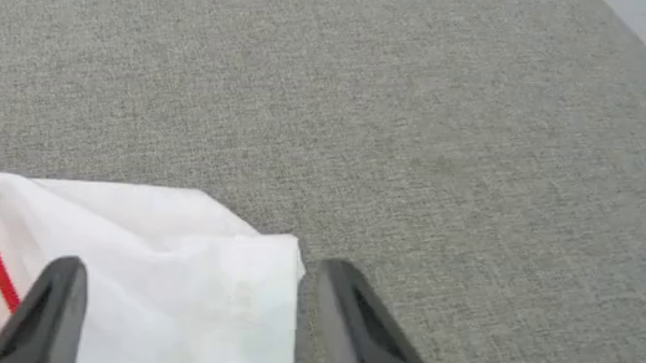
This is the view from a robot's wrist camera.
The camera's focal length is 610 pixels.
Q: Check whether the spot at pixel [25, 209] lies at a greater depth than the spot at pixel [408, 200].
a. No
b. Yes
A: a
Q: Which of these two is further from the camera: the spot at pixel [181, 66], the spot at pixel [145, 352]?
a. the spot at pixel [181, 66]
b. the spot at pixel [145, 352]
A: a
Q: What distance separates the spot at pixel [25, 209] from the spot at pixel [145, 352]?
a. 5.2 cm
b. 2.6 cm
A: a
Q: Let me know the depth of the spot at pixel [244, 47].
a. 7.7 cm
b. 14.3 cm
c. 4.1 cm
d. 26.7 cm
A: d
